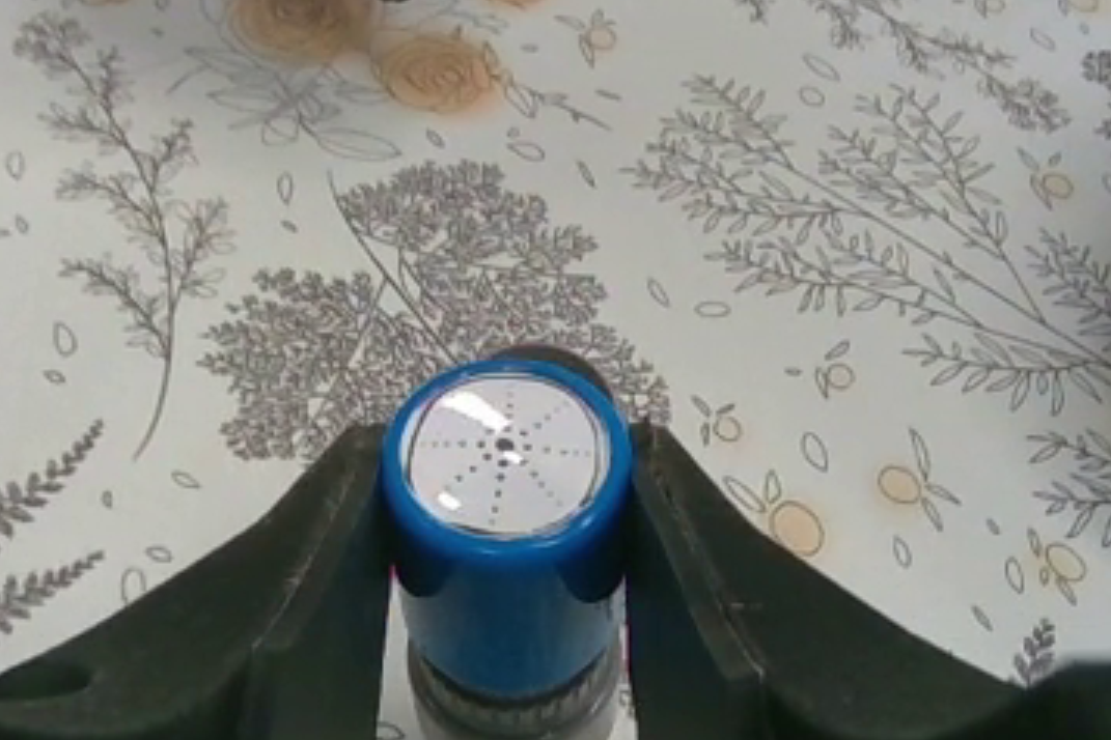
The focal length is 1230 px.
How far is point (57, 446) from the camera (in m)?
0.239
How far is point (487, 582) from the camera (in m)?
0.116
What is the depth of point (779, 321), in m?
0.265
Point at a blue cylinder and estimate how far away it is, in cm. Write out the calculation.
Location: (508, 449)
Opposite edges: (505, 359), (505, 701)
Span in pixels = 701 - 359 = 342 px
Physical span ~ 3.9 cm
Distance = focal length * physical span / span in pixels = 1230 * 3.9 / 342 = 14.0 cm
